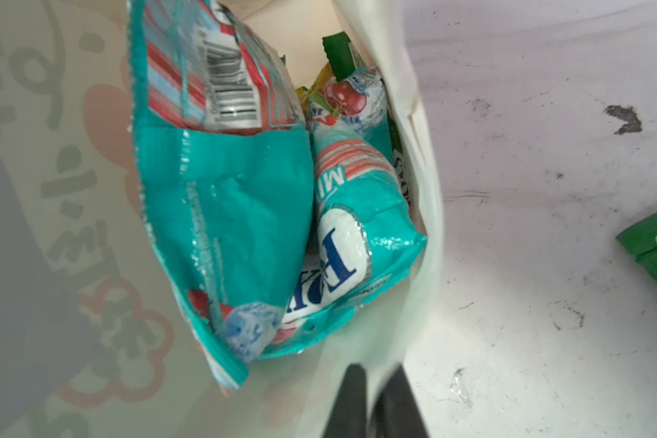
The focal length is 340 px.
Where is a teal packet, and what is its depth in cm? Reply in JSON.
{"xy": [222, 141], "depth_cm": 11.0}
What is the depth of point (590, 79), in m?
0.315
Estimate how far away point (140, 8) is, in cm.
9.7
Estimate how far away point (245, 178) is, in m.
0.118
